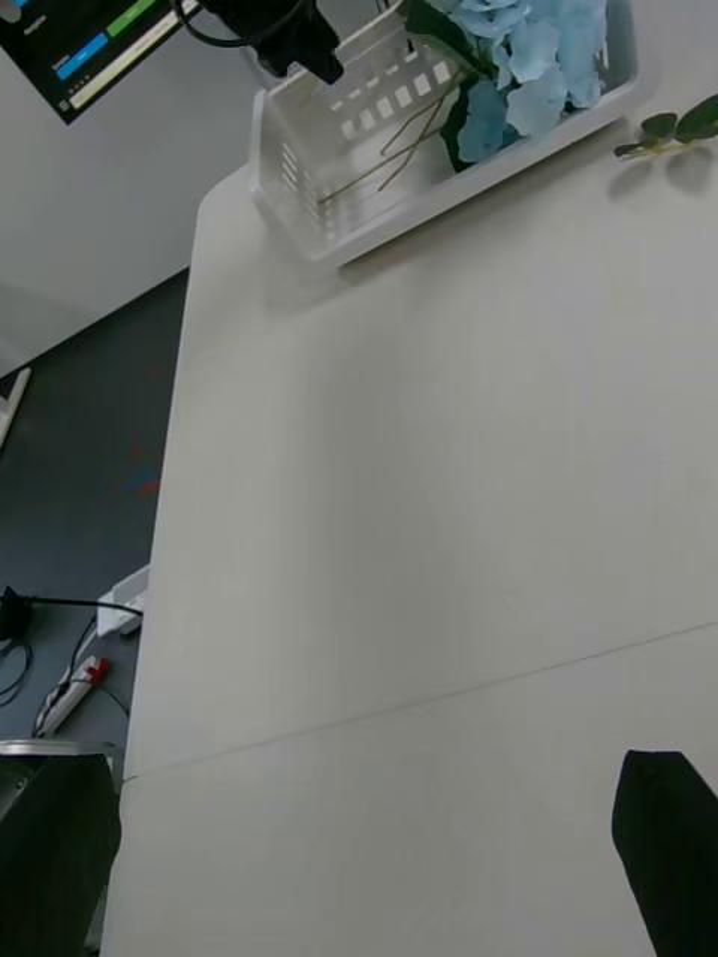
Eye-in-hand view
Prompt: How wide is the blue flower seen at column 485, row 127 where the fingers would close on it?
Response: 3.4 cm

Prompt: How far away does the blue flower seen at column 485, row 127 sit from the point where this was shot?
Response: 52.6 cm

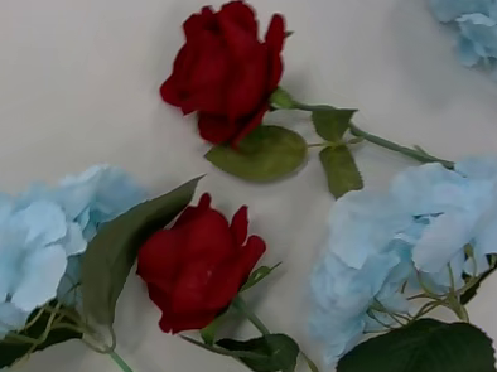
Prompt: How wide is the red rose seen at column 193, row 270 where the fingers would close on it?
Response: 8.0 cm

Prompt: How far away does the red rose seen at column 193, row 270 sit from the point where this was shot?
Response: 29.3 cm

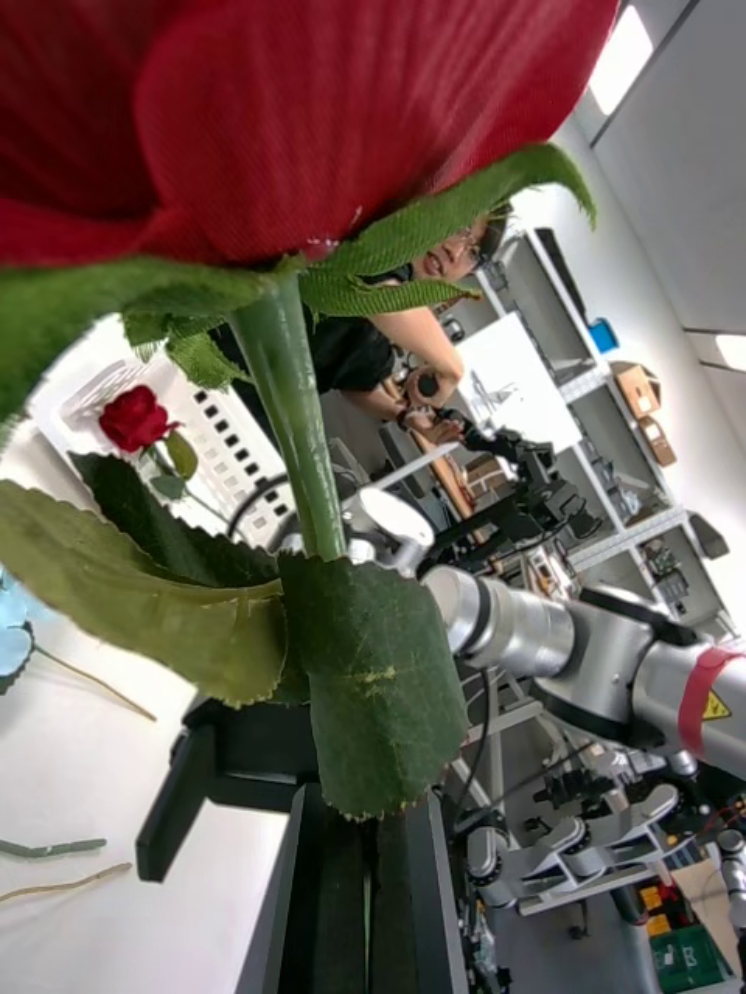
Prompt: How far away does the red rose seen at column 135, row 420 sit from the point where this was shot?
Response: 71.9 cm

